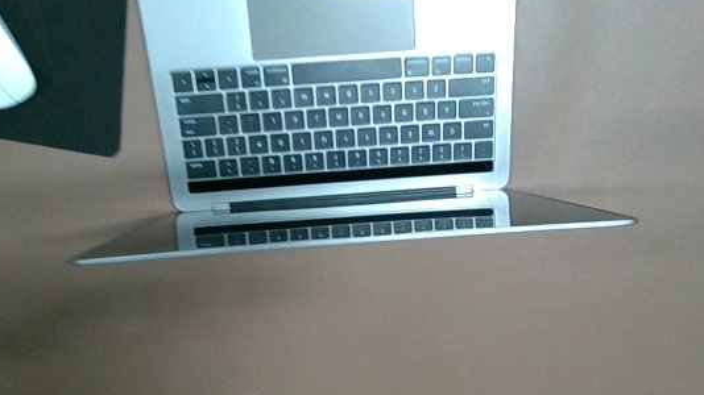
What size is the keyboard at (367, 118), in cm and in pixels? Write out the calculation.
True span ≈ 27.2 cm
Opposite edges: (179, 131), (494, 110)
Span in the image = √((494 − 179)² + (131 − 110)²) = 316 px
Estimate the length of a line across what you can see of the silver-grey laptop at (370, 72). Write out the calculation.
True span ≈ 30.1 cm
Opposite edges: (154, 86), (512, 63)
Span in the image = √((512 − 154)² + (86 − 63)²) = 359 px
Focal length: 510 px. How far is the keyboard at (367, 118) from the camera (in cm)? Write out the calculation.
Distance = focal length × true span ÷ span in the image = 510 × 27.2 ÷ 316 = 43.9 cm
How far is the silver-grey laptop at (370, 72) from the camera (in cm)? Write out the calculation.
Distance = focal length × true span ÷ span in the image = 510 × 30.1 ÷ 359 = 42.8 cm
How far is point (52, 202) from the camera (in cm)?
45.2
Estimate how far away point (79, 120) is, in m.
0.431
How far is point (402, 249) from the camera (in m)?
0.486
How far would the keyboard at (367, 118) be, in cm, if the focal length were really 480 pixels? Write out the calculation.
Distance = focal length × true span ÷ span in the image = 480 × 27.2 ÷ 316 = 41.3 cm
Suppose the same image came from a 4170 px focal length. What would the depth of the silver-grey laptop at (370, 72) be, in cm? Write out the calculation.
Distance = focal length × true span ÷ span in the image = 4170 × 30.1 ÷ 359 = 349.6 cm
